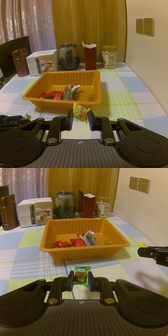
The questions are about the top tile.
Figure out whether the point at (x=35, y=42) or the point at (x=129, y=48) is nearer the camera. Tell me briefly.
The point at (x=129, y=48), I think.
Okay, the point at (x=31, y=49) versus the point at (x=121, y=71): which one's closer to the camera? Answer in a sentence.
The point at (x=121, y=71) is nearer.
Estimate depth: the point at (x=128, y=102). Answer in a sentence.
The camera is 33.7 cm from the point at (x=128, y=102).
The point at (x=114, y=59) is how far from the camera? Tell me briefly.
Close to 56.3 cm.
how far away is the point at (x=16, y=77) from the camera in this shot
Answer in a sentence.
I'd estimate 58.5 cm.
